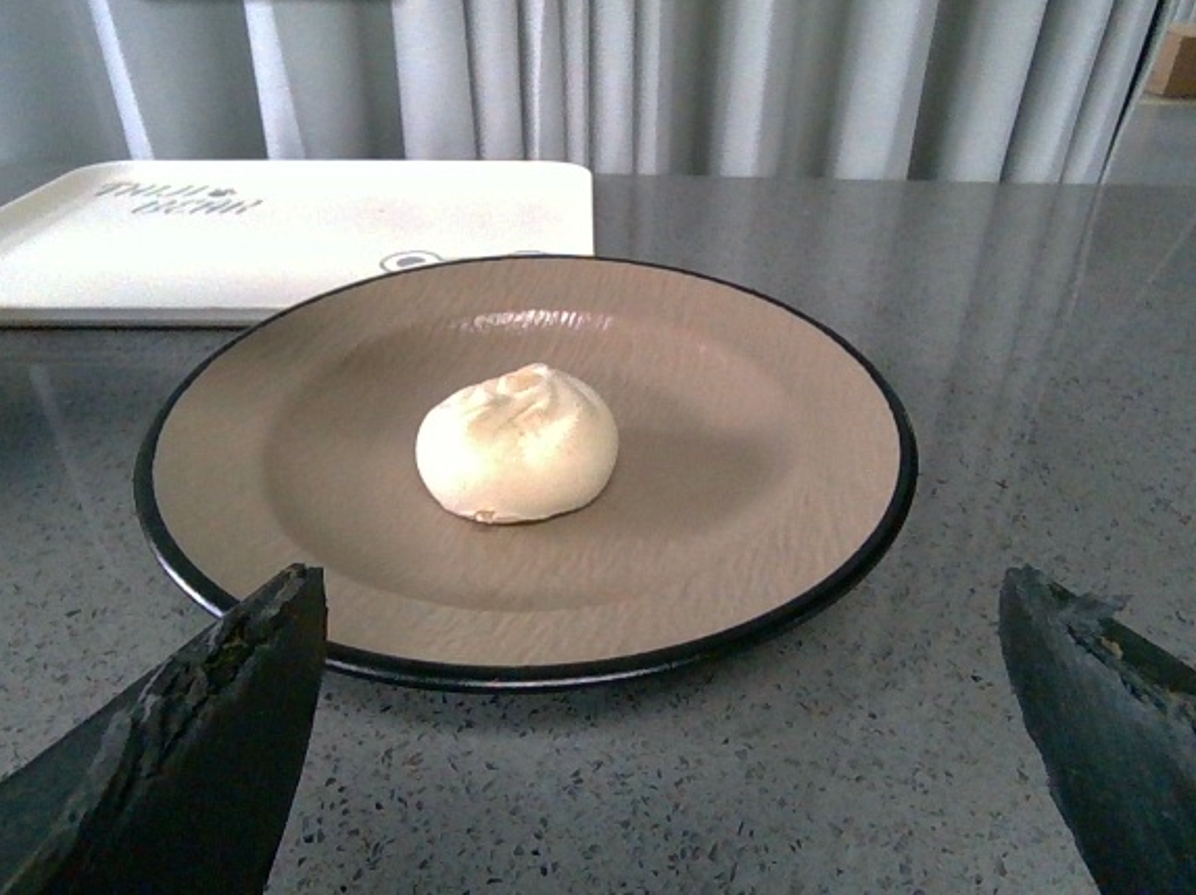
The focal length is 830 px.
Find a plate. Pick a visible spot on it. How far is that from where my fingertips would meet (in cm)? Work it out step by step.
Where the fingertips would meet: pixel (641, 591), depth ≈ 10.0 cm
Plate: pixel (758, 493), depth ≈ 24.7 cm
Forward = object depth - fingertip depth = 24.7 - 10.0 = 14.7 cm
Right of the fingertips ≈ 4.6 cm
Down from the fingertips ≈ 0.4 cm
Straight-line distance = √(forward² + right² + down²) = √(14.7² + 4.6² + 0.4²) = 15.4 cm
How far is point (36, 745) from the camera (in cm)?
20.2
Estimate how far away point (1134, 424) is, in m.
0.33
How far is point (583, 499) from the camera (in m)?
0.24
